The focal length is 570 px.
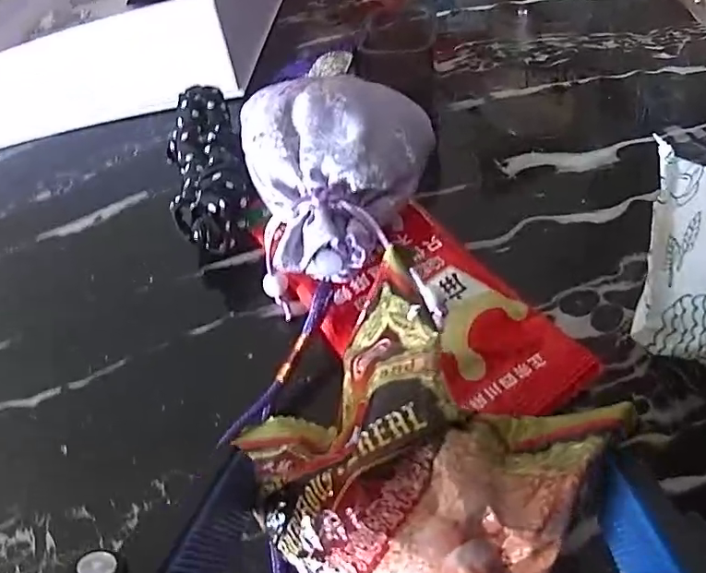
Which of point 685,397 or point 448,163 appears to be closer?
point 685,397

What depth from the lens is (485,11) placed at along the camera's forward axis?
361 mm

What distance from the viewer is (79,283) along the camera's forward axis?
247 mm

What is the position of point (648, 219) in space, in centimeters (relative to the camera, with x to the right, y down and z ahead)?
(12.8, -3.0, 22.3)

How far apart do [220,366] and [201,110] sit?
0.134 metres

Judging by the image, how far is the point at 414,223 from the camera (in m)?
0.221

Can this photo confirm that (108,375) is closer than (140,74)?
Yes

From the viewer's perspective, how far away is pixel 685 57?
305 millimetres

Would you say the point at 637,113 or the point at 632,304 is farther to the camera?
the point at 637,113

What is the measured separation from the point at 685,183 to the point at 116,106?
31.5cm

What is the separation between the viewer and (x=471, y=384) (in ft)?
0.587

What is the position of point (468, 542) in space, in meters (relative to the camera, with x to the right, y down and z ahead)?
(0.020, 0.046, 0.094)

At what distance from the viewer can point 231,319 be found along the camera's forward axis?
22.0 centimetres

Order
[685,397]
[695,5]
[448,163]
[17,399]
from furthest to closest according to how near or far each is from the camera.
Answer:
[695,5]
[448,163]
[17,399]
[685,397]

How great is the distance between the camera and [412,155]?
0.204 m

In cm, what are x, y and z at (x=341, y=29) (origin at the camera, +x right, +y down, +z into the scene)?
(-1.1, -17.7, 36.4)

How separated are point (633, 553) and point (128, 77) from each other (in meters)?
0.340

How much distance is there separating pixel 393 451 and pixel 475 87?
249 millimetres

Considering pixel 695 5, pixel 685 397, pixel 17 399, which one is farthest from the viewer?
pixel 695 5

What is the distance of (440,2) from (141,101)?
0.222 metres

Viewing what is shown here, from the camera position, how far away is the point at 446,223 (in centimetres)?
23.6

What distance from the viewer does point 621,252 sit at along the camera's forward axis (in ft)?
0.700

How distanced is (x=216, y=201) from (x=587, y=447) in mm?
168
